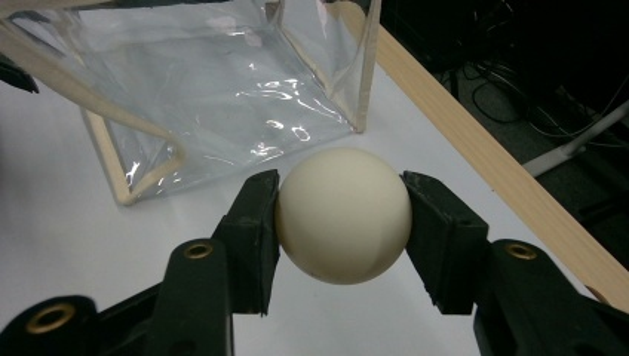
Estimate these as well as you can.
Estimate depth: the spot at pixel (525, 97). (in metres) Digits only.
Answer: 1.48
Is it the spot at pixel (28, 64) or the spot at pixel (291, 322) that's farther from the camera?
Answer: spot at pixel (291, 322)
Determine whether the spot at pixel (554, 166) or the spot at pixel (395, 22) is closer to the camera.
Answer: spot at pixel (554, 166)
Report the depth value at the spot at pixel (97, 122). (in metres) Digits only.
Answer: 0.29
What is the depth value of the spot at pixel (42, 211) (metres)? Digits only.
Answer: 0.24
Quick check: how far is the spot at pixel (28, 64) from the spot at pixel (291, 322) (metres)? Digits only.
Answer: 0.21
